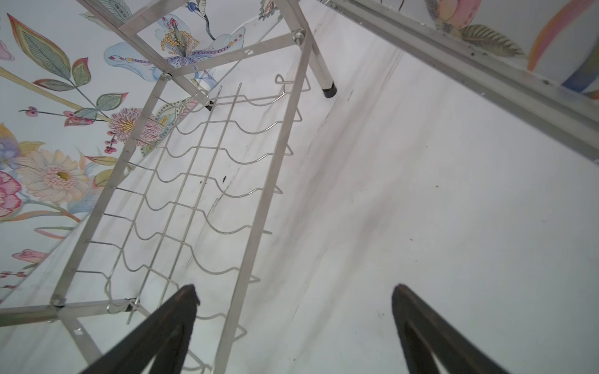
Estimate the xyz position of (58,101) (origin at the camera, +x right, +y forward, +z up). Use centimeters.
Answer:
(-40.7, 36.5, 12.4)

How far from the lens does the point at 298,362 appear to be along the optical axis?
17.7 centimetres

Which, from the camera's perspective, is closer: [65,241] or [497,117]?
[497,117]

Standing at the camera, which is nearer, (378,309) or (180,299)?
(180,299)

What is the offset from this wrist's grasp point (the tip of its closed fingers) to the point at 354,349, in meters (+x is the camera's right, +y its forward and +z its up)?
(0.050, 0.068, -0.075)

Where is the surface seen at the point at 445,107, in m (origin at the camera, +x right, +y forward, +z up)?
(0.141, 0.192, 0.061)

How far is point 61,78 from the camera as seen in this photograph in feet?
1.138

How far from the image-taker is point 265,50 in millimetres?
220

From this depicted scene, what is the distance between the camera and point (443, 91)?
0.197m

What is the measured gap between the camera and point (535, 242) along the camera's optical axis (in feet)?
0.449

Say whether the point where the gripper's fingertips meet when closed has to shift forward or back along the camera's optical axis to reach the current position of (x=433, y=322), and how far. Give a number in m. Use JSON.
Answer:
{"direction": "back", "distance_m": 0.025}

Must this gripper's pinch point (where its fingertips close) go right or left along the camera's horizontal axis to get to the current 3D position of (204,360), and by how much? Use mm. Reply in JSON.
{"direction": "left", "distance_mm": 90}

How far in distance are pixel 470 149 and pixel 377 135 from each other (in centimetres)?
7.6

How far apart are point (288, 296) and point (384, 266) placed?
9.3cm

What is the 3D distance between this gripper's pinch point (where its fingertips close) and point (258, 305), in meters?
0.140

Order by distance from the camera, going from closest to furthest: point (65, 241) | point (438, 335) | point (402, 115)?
1. point (438, 335)
2. point (402, 115)
3. point (65, 241)

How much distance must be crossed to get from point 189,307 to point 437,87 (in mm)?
253

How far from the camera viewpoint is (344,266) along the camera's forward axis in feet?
0.610

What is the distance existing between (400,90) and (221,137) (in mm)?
248

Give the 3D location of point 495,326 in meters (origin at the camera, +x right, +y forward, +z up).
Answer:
(0.129, 0.133, -0.089)

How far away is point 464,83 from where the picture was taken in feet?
0.632

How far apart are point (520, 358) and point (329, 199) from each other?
15.4cm

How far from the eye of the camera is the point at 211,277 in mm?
250

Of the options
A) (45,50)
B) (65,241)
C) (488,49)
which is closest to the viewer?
(488,49)

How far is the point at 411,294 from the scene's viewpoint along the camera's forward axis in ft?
0.268

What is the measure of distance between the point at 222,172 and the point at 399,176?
22.8 centimetres

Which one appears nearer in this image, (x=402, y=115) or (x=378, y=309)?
(x=378, y=309)
